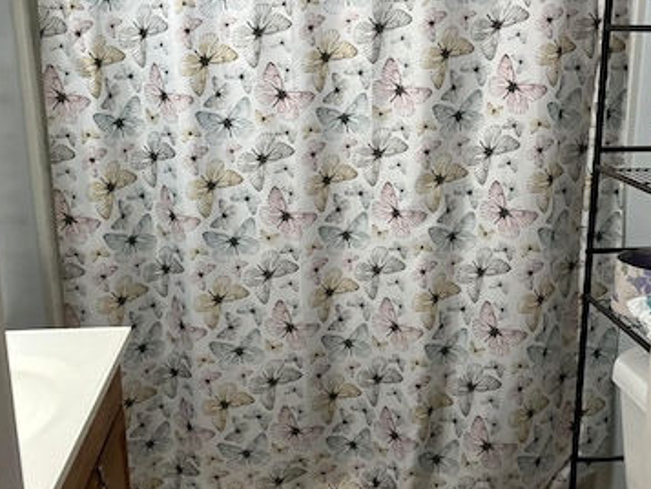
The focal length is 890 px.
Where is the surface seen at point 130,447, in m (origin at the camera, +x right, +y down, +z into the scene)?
(-0.54, 0.56, 2.44)

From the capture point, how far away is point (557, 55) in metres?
2.18

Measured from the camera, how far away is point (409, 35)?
7.14ft

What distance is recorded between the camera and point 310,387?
2416 millimetres

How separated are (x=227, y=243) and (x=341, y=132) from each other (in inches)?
16.2

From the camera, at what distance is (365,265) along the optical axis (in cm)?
233

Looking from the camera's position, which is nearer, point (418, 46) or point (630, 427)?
point (630, 427)

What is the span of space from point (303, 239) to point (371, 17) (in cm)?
58

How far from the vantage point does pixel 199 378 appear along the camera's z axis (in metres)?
2.39

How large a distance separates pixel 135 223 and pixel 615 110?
1260 mm

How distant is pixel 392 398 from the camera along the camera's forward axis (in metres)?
2.40

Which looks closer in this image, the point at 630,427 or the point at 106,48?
the point at 630,427

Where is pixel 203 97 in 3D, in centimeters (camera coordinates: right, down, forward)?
(-30, -36, 222)

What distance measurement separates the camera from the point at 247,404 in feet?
7.94

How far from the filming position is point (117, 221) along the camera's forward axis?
229cm

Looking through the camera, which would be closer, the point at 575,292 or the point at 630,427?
the point at 630,427

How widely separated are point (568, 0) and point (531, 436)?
1145mm

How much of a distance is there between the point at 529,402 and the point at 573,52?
3.01ft

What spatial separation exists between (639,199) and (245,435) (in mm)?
1209

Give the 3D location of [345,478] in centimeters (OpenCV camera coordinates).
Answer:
(6, 67, 251)

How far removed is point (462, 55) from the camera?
2194mm
